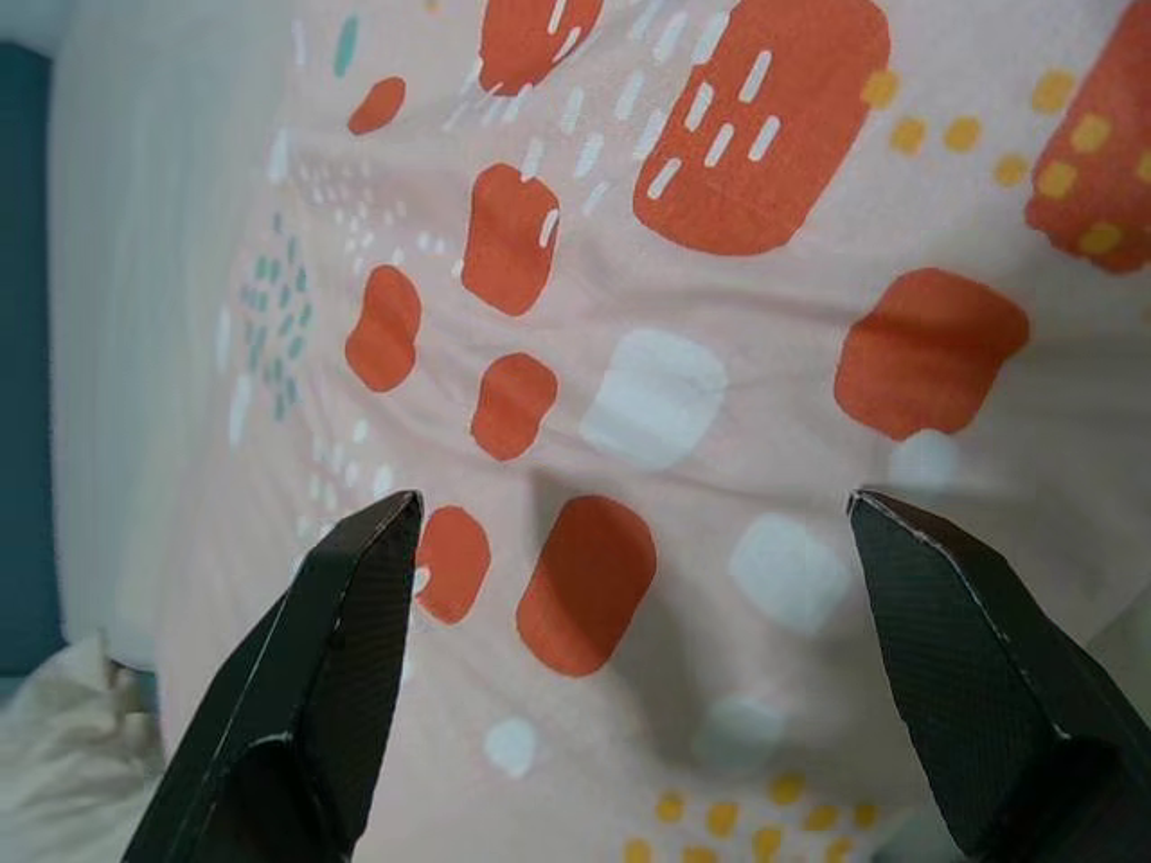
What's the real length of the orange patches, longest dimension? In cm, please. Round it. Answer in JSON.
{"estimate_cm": 4}

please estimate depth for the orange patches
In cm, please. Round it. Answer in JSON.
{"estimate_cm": 14}

